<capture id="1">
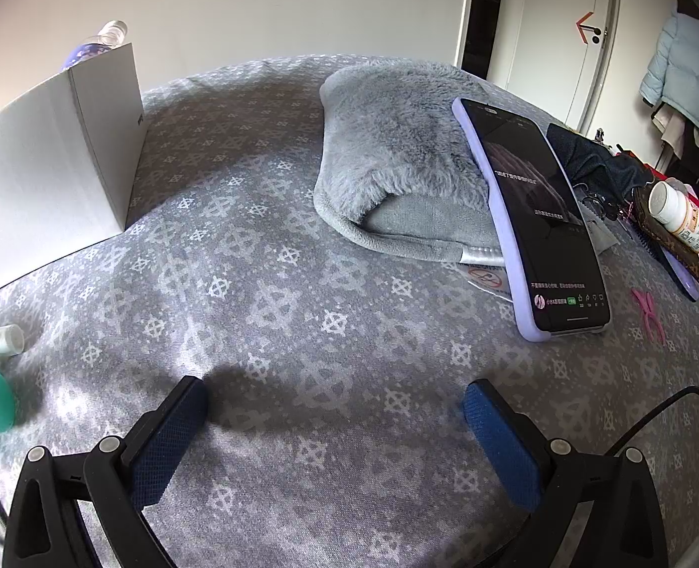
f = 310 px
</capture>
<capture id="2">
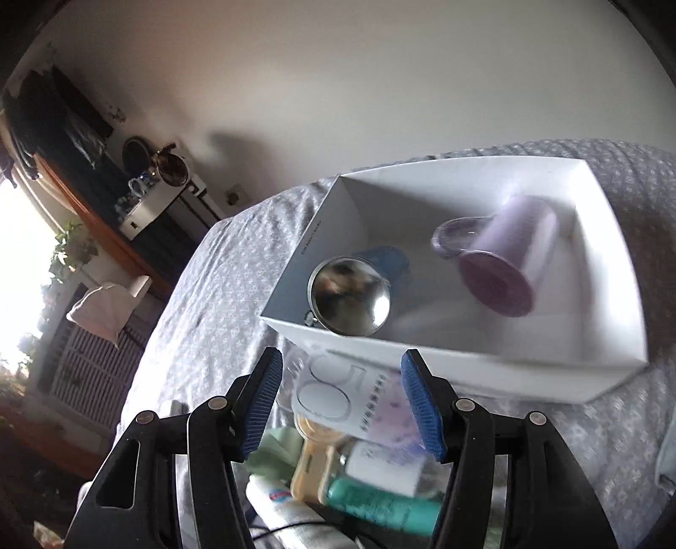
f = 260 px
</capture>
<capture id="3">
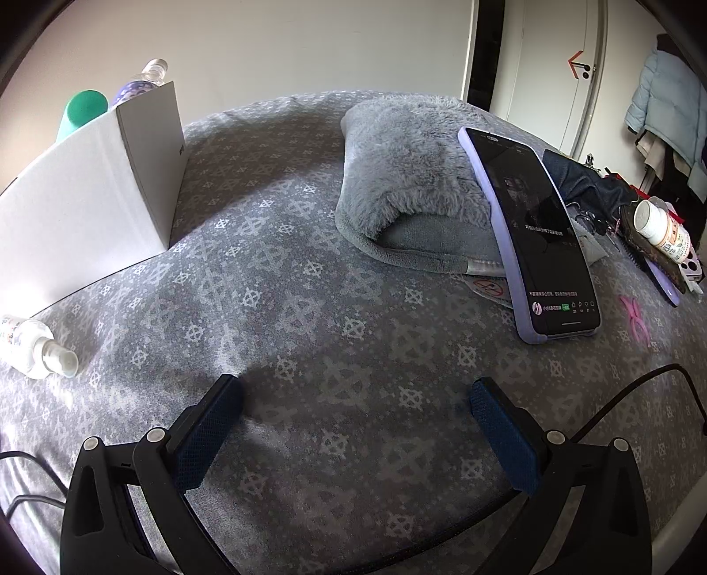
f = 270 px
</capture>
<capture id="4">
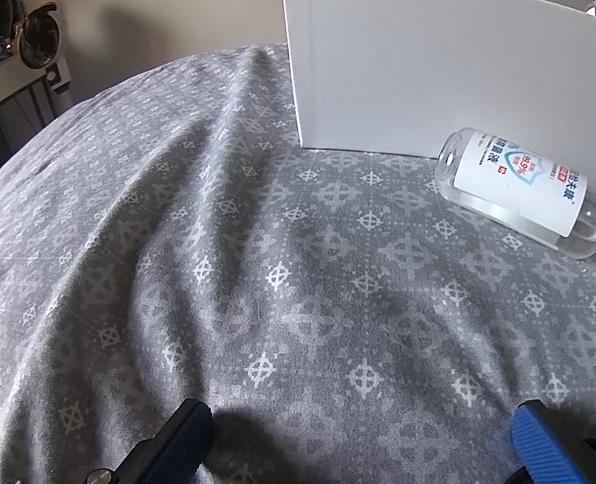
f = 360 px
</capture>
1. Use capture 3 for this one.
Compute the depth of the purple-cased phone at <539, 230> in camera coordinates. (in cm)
The distance between the lens and the purple-cased phone at <539, 230> is 13.8 centimetres.
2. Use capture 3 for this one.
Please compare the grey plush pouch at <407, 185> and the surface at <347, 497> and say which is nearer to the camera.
Between the grey plush pouch at <407, 185> and the surface at <347, 497>, the one that comes first in depth is the surface at <347, 497>.
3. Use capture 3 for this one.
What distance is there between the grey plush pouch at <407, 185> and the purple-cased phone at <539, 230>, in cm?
The distance of the grey plush pouch at <407, 185> from the purple-cased phone at <539, 230> is about 8.9 centimetres.
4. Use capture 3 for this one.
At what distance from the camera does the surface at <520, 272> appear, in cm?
The distance from the camera to the surface at <520, 272> comes out to 12.6 centimetres.
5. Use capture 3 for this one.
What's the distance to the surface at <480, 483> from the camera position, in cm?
The z-distance from the camera to the surface at <480, 483> is 8.5 centimetres.
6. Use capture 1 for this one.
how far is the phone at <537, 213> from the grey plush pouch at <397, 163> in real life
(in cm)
The direct distance between the grey plush pouch at <397, 163> and the phone at <537, 213> works out to 8.3 centimetres.
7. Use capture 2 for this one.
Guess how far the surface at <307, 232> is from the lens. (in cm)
The camera is separated from the surface at <307, 232> by 25.0 centimetres.
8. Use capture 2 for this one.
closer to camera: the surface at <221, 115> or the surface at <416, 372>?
Comparing how far the surface at <221, 115> and the surface at <416, 372> are from the camera, the nearer is the surface at <416, 372>.
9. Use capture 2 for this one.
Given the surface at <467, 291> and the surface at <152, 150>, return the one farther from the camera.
When the surface at <467, 291> and the surface at <152, 150> are compared by camera distance, the farther is the surface at <152, 150>.
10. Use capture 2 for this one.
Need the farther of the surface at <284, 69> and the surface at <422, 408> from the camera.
Between the surface at <284, 69> and the surface at <422, 408>, the one lying at greater depth is the surface at <284, 69>.
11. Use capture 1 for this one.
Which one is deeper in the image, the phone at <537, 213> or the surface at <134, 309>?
Of the surface at <134, 309> and the phone at <537, 213>, the more remote from the camera is the phone at <537, 213>.
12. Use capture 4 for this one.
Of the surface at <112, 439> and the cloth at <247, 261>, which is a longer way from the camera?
Of the surface at <112, 439> and the cloth at <247, 261>, the one sitting further away is the cloth at <247, 261>.
